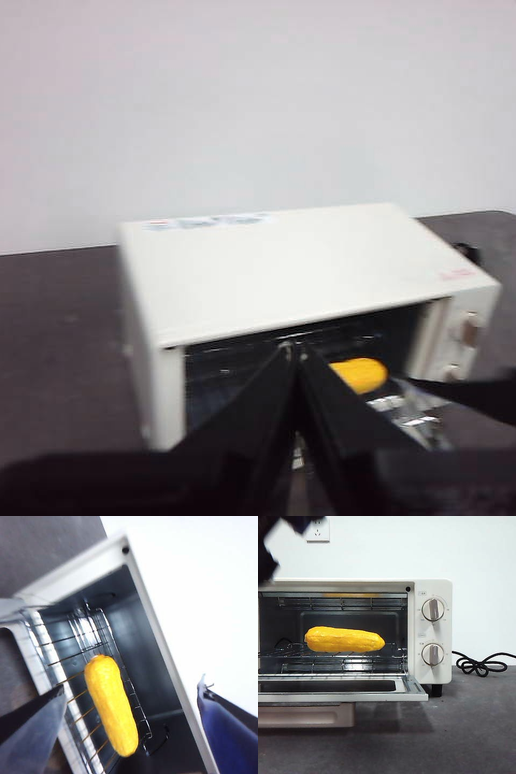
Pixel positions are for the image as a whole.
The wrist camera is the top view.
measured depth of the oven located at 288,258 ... 20.0 inches
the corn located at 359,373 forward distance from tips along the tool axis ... 13.5 inches
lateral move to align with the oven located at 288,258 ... Left by 0.4 inches
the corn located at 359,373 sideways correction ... Right by 2.6 inches
